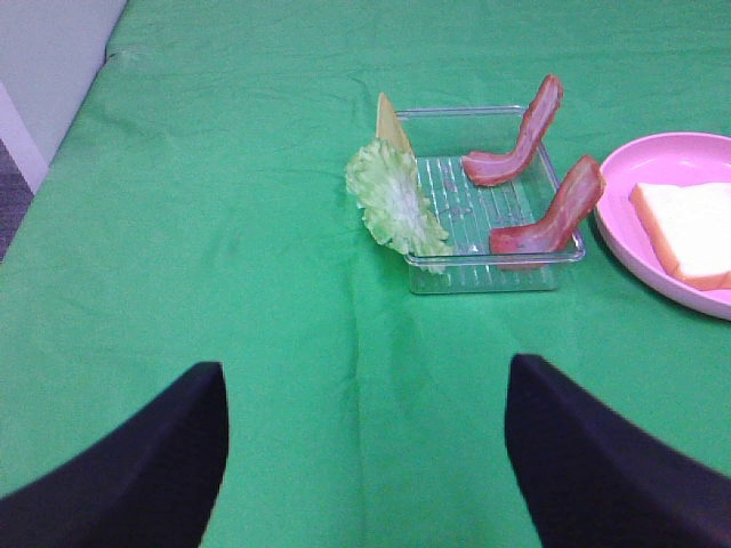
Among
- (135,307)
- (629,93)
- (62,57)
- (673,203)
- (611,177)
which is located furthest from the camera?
(629,93)

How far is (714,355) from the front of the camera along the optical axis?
413 millimetres

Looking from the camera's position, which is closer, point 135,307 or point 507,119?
point 135,307

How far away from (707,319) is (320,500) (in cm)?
31.9

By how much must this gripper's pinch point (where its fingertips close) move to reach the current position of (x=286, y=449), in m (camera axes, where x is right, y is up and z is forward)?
(-0.050, -0.098, 0.245)

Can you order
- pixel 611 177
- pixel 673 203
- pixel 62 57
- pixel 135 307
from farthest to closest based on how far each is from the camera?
1. pixel 62 57
2. pixel 611 177
3. pixel 673 203
4. pixel 135 307

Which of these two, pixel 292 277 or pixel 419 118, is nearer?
pixel 292 277

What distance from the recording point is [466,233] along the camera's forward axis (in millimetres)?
494

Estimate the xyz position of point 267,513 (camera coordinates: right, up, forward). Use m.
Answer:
(-0.057, -0.158, 0.340)

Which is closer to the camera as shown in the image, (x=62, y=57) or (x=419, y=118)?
(x=419, y=118)

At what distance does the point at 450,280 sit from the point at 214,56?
1.434 ft

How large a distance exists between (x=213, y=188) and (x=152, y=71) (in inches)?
9.15

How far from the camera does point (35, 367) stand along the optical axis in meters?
0.41

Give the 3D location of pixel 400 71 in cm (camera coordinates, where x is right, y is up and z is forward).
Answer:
(4.5, 21.2, 67.5)

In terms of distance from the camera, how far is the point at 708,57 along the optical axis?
69.5cm

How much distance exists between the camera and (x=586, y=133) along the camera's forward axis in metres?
0.59

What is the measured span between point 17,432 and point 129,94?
399 mm

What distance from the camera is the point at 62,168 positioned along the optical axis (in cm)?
55.5

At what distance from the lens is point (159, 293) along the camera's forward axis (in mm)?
451

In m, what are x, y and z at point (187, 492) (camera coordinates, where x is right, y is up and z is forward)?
(-0.030, -0.041, 0.096)

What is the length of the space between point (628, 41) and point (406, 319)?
52.5 cm

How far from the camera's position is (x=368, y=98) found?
63.6 centimetres

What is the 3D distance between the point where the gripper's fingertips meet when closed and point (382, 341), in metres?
0.30

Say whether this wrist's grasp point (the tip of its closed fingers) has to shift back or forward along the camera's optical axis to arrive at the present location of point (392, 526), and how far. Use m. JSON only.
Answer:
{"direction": "forward", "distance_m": 0.214}

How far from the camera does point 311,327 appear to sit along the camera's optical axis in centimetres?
42.9

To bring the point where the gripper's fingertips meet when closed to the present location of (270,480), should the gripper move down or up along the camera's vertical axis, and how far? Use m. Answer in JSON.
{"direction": "down", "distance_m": 0.112}

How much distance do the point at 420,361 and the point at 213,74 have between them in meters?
0.45
